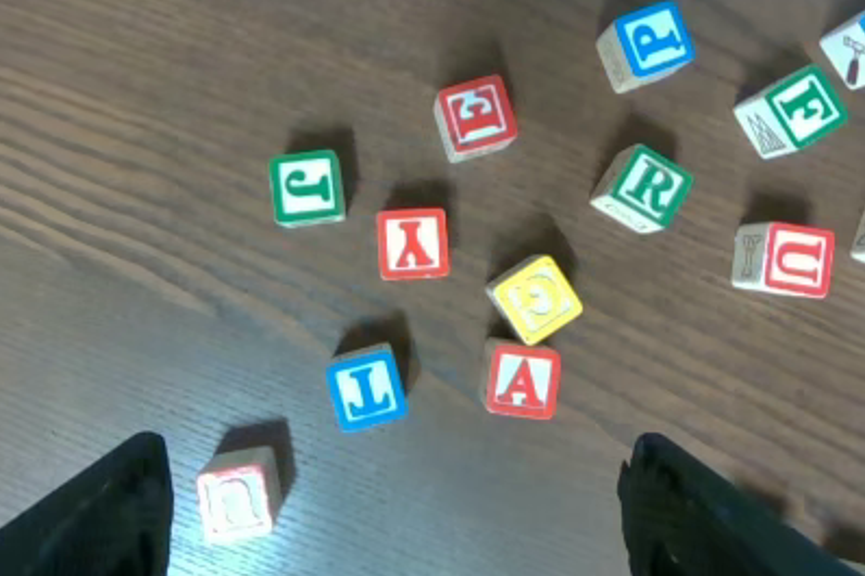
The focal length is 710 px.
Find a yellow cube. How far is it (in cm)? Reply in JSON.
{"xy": [533, 298], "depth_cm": 31.2}
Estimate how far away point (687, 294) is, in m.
0.342
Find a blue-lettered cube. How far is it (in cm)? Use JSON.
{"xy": [366, 377], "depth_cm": 30.9}
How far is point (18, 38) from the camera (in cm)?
34.7
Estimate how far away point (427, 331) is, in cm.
34.1
